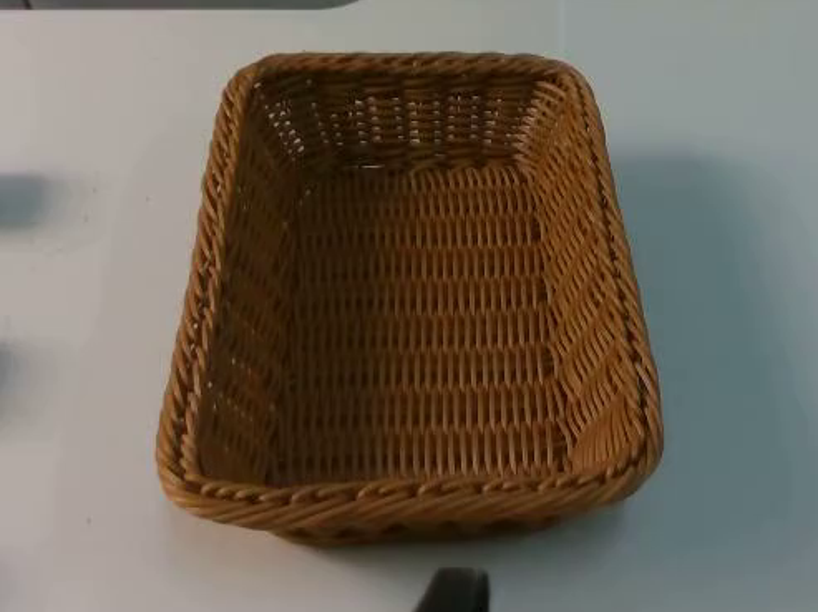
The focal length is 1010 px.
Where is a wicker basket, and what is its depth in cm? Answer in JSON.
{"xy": [410, 357], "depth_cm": 49.5}
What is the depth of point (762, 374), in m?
0.502
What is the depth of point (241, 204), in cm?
47.9
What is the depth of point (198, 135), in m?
0.610
